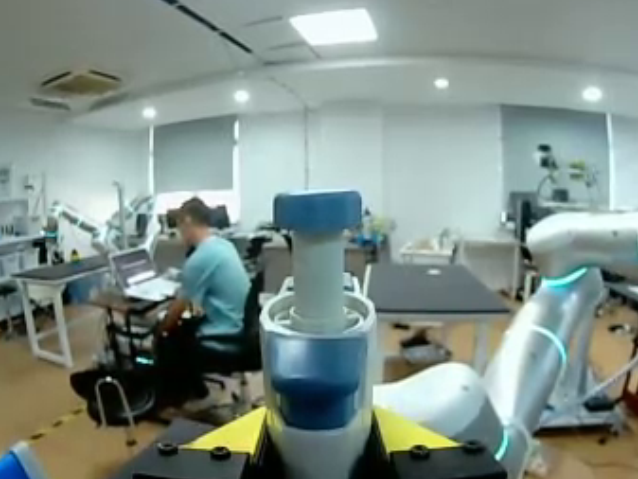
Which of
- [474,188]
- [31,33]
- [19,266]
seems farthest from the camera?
[474,188]

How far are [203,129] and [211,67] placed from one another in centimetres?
189.9

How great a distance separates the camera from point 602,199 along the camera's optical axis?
15.016 ft

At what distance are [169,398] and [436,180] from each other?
4180 millimetres

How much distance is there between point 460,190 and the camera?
16.499 feet

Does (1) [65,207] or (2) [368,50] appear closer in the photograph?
(1) [65,207]

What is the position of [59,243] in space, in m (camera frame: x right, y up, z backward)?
(-2.062, -0.004, -2.731)

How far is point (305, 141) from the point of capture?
533.8 centimetres

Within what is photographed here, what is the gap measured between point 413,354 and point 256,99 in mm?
3727

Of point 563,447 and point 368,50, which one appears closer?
point 563,447

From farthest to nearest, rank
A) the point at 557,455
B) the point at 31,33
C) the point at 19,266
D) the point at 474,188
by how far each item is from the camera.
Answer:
the point at 474,188 → the point at 19,266 → the point at 31,33 → the point at 557,455

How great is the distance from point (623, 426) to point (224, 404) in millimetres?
2458

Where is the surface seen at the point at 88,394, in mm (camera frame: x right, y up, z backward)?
(-847, -558, -1218)

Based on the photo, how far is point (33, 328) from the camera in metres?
2.807

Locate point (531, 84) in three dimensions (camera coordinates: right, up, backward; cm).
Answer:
(232.2, 173.7, -376.1)

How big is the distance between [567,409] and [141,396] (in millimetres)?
2206

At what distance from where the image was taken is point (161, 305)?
80.05 inches

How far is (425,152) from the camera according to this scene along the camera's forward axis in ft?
16.643

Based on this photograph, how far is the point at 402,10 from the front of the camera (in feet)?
8.418

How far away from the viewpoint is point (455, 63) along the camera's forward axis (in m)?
3.390

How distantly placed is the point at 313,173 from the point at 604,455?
4625 mm

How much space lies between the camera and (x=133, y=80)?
380.8 cm

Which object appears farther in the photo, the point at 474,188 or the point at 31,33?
the point at 474,188
